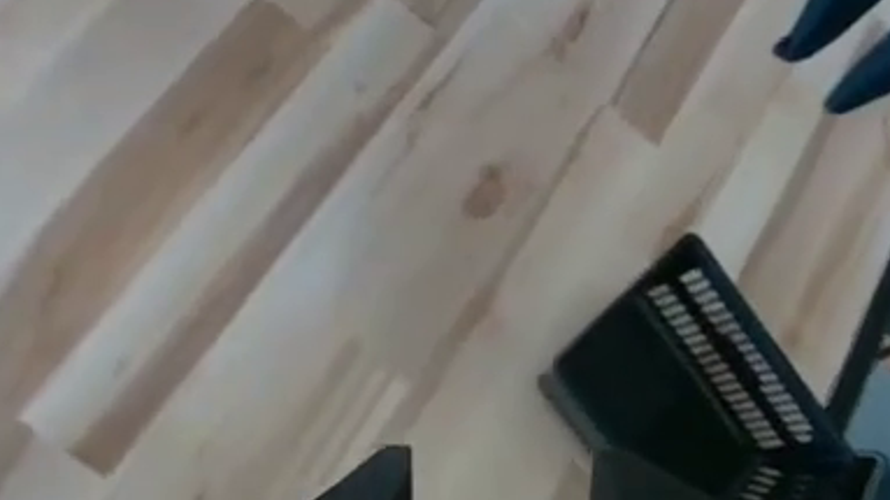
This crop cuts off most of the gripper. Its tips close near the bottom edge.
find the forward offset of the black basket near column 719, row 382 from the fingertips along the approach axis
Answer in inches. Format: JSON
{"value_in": 11.8}
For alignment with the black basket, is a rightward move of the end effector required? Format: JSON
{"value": true}
